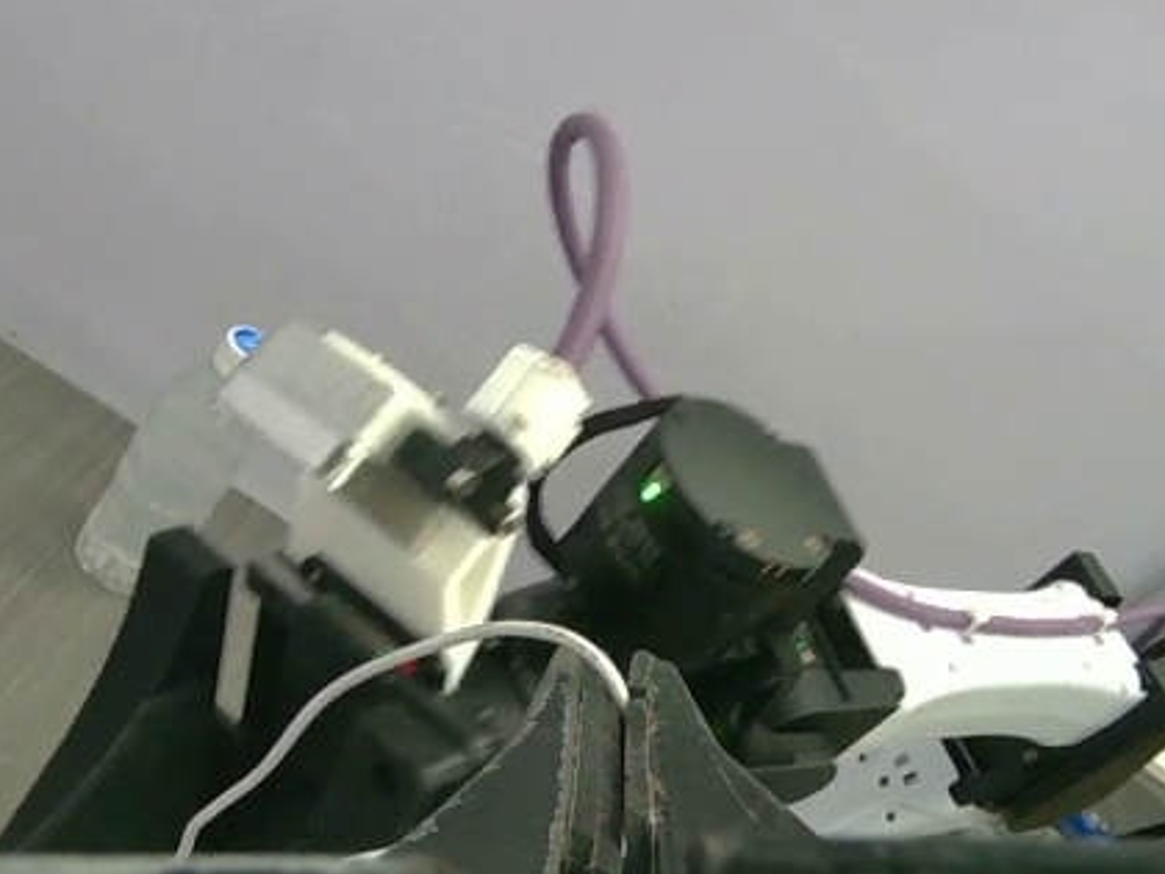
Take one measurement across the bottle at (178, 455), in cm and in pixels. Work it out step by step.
Real span ≈ 5.9 cm
Edge pixels: (140, 430), (225, 487)
Apparent span = sqrt((225 - 140)^2 + (487 - 430)^2) = 102 px
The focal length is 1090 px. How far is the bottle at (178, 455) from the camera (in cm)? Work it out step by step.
Distance from the camera = focal length * real span / apparent span = 1090 * 5.9 / 102 = 63.0 cm
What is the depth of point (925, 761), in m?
0.537
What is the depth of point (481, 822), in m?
0.084
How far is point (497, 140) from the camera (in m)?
0.700
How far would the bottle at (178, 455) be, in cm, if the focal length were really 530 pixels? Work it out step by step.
Distance from the camera = focal length * real span / apparent span = 530 * 5.9 / 102 = 30.7 cm
